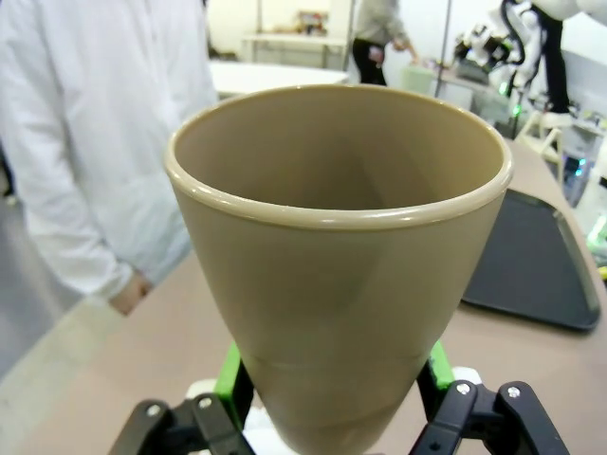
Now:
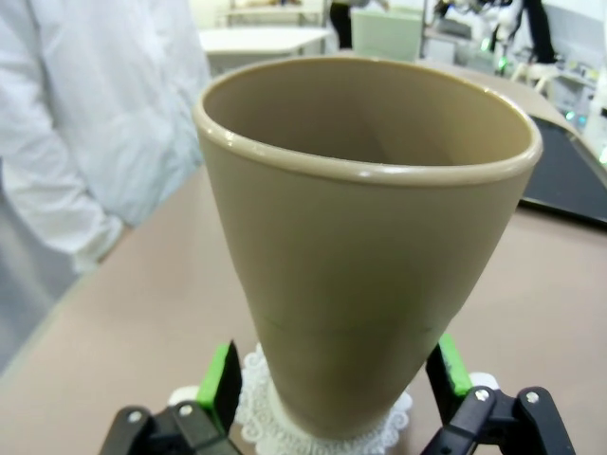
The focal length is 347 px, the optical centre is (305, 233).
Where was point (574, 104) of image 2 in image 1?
[586, 151]
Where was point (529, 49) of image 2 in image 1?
[545, 95]
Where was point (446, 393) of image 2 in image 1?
on the gripper
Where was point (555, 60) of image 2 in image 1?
[569, 110]
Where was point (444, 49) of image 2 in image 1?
[461, 94]
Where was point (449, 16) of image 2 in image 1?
[468, 58]
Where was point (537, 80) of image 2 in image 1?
[550, 129]
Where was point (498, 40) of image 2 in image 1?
[515, 86]
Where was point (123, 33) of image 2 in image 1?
[140, 100]
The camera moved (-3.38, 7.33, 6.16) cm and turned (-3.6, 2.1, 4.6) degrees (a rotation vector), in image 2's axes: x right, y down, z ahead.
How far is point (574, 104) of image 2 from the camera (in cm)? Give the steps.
Match in image 1: (586, 151)
Lens distortion: too large to triangulate
Depth by eye ≈ 178.1 cm
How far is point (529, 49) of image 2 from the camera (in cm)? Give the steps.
Match in image 1: (545, 95)
Lens distortion: too large to triangulate
Depth by eye ≈ 167.9 cm
